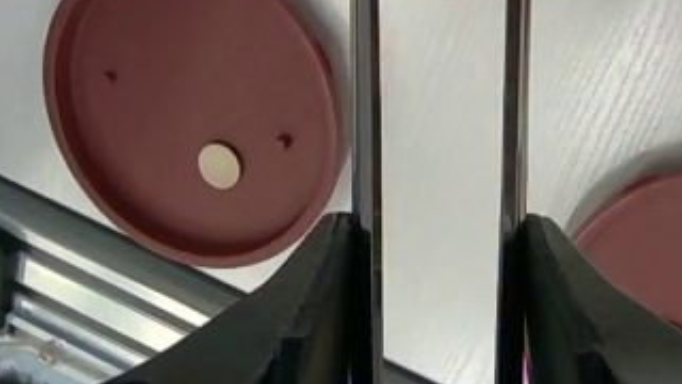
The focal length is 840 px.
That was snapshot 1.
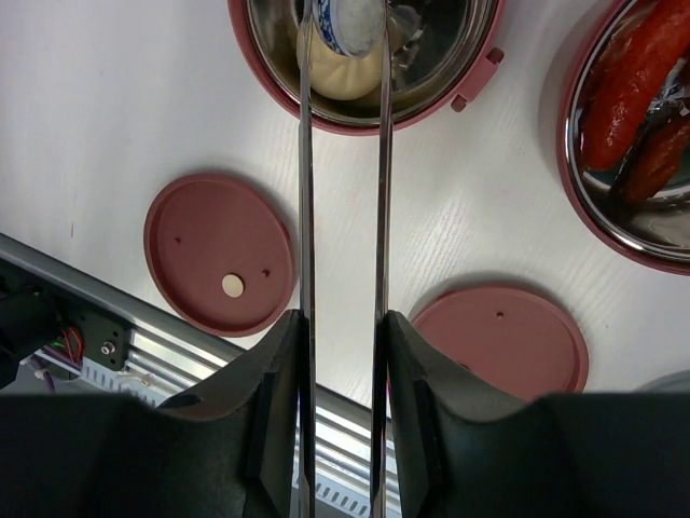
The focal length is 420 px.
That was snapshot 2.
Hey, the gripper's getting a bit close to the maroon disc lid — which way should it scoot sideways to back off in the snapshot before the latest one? right
